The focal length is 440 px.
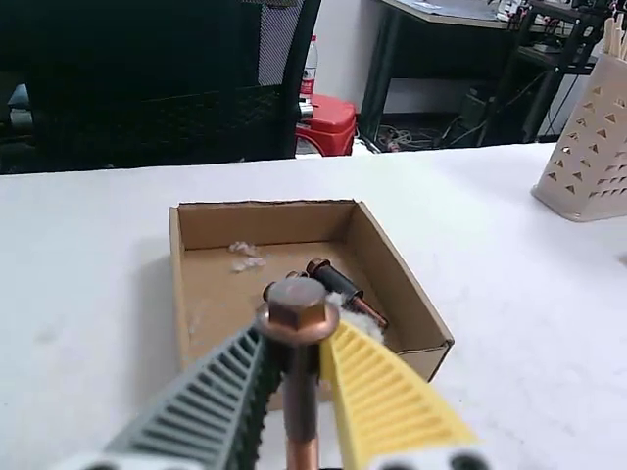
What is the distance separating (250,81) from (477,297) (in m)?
0.576

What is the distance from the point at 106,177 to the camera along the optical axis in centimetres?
42.3

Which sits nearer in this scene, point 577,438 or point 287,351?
point 287,351

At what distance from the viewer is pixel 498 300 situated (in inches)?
14.05

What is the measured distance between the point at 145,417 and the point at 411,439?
0.050 meters

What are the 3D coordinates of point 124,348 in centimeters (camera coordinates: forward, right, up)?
(27.3, -11.7, -6.9)

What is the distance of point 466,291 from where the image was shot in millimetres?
361

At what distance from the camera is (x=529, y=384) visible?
0.960 ft

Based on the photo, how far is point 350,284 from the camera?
0.315m

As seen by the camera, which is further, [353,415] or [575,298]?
[575,298]

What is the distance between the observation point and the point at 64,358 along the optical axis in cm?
26.2

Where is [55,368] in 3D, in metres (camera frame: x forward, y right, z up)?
(0.256, -0.149, -0.077)

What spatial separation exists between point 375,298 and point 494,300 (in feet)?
0.330

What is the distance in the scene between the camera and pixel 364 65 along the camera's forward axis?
223.6 centimetres

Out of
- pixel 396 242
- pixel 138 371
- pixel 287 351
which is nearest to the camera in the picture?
pixel 287 351

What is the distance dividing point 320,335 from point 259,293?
21.7 centimetres

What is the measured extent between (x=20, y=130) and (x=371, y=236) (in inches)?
24.36

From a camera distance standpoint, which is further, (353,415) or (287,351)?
(287,351)

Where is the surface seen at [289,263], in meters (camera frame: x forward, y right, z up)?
(0.351, -0.020, -0.022)

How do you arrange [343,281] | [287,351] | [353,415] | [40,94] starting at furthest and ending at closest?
[40,94], [343,281], [287,351], [353,415]

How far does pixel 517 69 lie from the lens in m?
1.890

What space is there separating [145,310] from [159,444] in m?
0.236

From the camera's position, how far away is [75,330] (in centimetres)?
27.9
